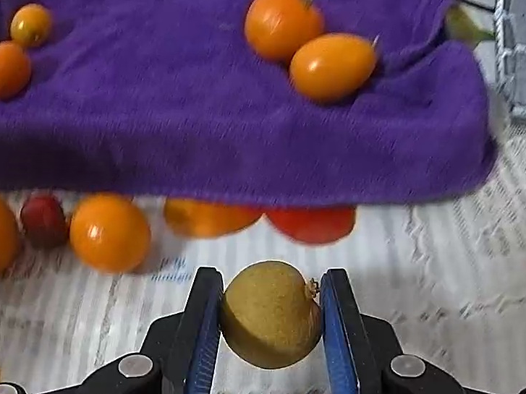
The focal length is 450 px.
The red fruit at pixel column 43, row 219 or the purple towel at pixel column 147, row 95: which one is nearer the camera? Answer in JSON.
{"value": "red fruit"}
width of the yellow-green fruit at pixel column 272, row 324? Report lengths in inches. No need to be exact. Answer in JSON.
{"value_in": 1}
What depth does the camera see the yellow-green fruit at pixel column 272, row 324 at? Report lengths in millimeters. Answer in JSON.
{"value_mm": 101}
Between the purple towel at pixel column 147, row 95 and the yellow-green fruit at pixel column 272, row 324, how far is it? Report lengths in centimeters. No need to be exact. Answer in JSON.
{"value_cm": 17}
